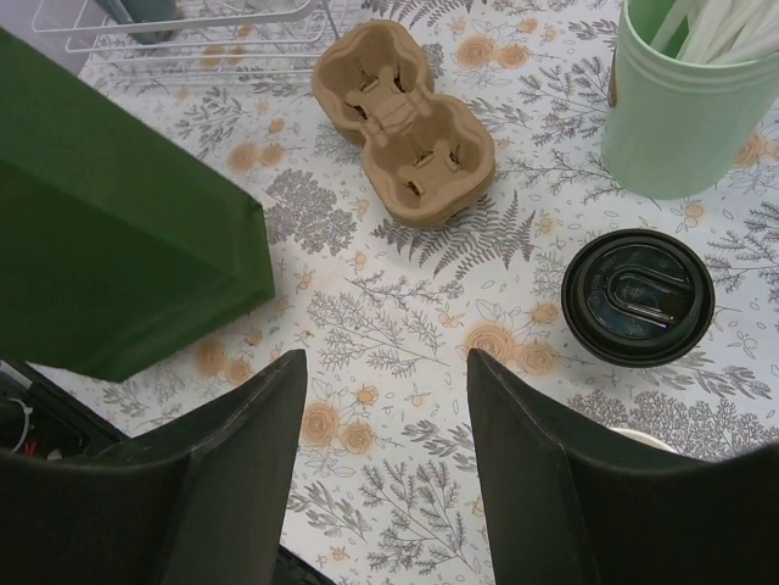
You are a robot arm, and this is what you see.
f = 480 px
Tell me the sideways distance I'd have to cover to line up with the black lid at <637, 287>. Use centimeters. Answer in a sentence.

The horizontal offset in the image from the tool tip to the black lid at <637, 287> is 15.3 centimetres to the right.

How far does the hand need to go straight ahead to be even with the black lid at <637, 287>? Use centimeters. Answer in a sentence.

Along the tool axis, the black lid at <637, 287> sits beyond the tool tip by 11.3 centimetres.

